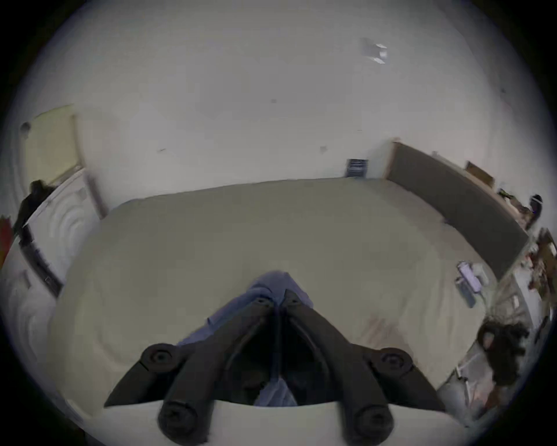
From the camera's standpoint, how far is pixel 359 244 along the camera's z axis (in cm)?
42.5

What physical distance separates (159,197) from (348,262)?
2.455ft

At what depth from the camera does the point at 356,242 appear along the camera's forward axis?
1.407 feet

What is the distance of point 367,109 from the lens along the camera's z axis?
542 millimetres

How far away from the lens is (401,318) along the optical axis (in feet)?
0.84

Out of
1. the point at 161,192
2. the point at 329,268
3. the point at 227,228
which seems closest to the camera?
the point at 329,268

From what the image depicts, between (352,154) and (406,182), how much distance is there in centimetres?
36.7

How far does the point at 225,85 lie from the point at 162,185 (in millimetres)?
458

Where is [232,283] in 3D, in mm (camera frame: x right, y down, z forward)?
(-101, 131, 334)

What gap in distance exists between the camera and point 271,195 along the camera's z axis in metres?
0.59

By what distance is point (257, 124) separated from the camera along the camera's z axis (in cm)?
51.6

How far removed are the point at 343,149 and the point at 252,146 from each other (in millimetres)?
404

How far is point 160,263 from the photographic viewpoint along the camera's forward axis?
35.3 cm

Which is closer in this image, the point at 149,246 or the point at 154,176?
the point at 149,246

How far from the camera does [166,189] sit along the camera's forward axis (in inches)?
22.93

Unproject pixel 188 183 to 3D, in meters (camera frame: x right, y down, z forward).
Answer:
(-0.370, -0.164, 0.594)

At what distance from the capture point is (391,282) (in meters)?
0.33

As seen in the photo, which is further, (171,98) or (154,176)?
(154,176)

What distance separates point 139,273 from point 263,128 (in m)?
0.61

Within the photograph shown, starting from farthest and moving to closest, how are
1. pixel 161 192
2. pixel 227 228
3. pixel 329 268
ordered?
pixel 161 192 > pixel 227 228 > pixel 329 268

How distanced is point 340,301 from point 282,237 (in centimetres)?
21.8

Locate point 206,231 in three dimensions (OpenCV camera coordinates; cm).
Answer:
(-21.2, 2.3, 44.8)

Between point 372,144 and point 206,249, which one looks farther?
point 372,144
